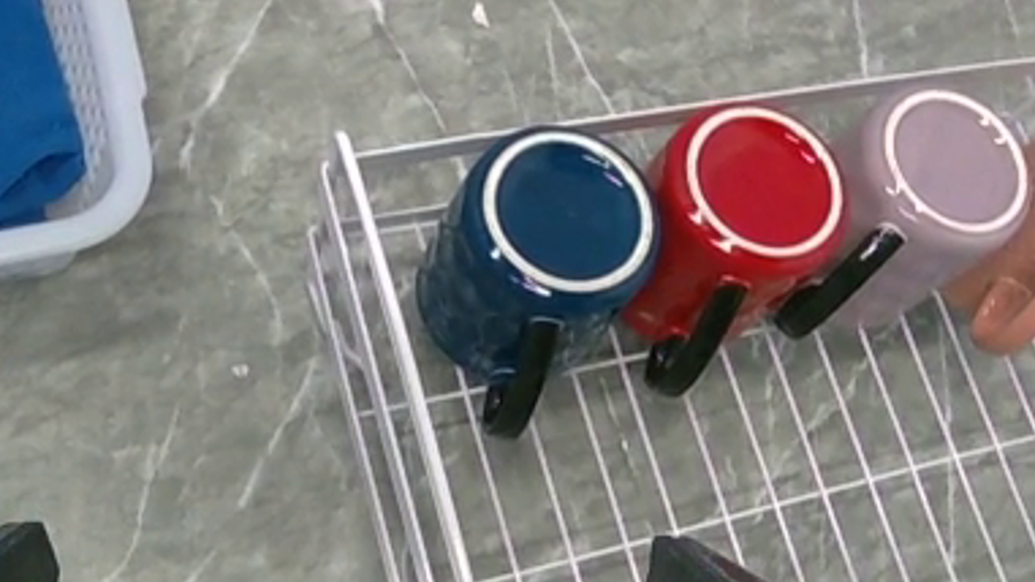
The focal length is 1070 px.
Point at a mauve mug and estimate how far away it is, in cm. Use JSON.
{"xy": [933, 169], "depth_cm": 45.9}
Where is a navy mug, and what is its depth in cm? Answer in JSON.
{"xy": [541, 246], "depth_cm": 41.5}
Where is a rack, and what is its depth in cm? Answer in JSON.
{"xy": [982, 509], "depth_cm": 56.6}
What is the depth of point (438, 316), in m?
0.478
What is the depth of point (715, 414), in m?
0.554
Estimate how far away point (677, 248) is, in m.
0.445
